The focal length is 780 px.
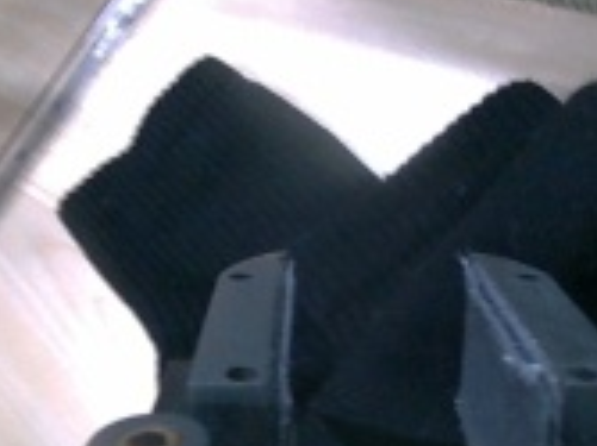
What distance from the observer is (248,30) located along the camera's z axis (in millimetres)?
253

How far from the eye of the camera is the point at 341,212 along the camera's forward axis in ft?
0.624

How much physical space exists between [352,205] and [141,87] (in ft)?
0.369

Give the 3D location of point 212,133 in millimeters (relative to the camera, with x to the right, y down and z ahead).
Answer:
(-25, -26, 227)

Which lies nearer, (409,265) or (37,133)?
(409,265)

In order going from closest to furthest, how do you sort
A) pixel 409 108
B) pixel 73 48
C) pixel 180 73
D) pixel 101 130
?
pixel 409 108 < pixel 180 73 < pixel 101 130 < pixel 73 48

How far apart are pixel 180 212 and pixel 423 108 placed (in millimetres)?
73

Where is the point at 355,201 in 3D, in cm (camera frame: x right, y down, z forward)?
(1.4, -0.5, 19.0)

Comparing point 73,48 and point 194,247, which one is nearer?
point 194,247

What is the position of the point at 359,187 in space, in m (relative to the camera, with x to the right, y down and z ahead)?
(0.015, -0.009, 0.193)

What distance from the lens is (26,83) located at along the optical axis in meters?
0.311

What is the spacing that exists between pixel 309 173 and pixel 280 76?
4.5 cm

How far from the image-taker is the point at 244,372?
0.073m

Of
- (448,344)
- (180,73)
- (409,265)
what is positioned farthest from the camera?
(180,73)

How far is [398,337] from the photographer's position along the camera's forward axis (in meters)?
0.138

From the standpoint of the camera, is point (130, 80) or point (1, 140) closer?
point (130, 80)

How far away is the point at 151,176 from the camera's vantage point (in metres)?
0.233

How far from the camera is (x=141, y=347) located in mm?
215

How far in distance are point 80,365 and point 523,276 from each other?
163mm

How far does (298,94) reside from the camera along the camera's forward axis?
8.97 inches

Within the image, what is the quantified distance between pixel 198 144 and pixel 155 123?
22 millimetres

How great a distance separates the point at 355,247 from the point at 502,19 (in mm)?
72

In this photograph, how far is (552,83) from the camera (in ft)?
0.604
